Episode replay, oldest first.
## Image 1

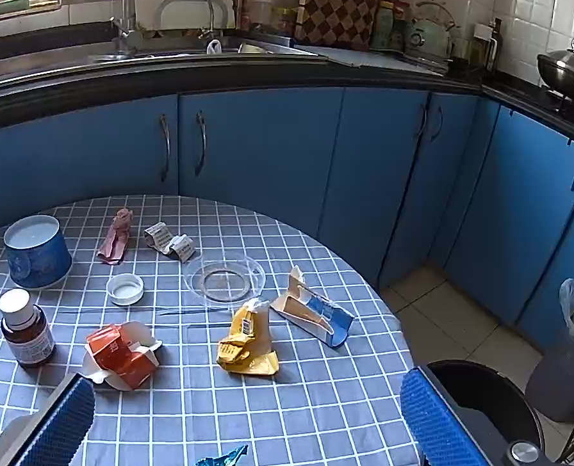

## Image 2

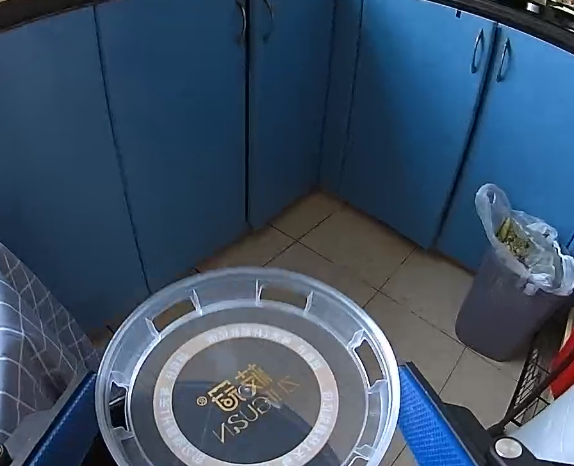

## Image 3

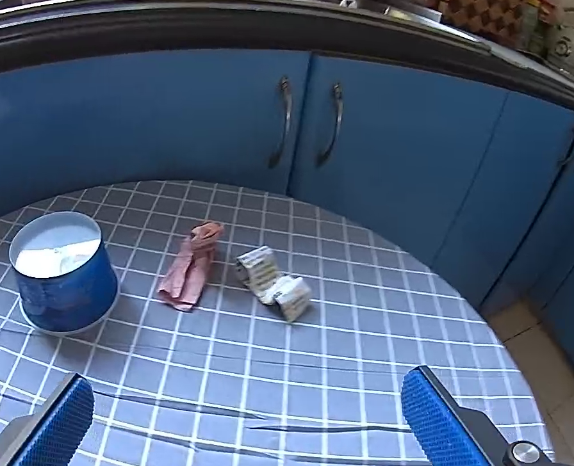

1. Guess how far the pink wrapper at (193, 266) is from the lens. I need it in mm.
around 313mm
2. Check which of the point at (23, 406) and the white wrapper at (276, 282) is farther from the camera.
the white wrapper at (276, 282)
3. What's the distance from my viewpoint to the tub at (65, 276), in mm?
around 225mm
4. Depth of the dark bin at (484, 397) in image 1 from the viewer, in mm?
around 466mm
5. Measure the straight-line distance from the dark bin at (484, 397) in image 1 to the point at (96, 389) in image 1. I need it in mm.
around 486mm
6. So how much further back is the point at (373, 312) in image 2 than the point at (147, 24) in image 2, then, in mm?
around 431mm
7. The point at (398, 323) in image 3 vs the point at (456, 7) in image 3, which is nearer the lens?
the point at (398, 323) in image 3
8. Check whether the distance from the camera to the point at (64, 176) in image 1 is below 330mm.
no
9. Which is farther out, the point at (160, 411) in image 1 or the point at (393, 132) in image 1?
the point at (393, 132) in image 1
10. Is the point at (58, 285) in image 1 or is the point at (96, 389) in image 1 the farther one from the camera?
the point at (58, 285) in image 1
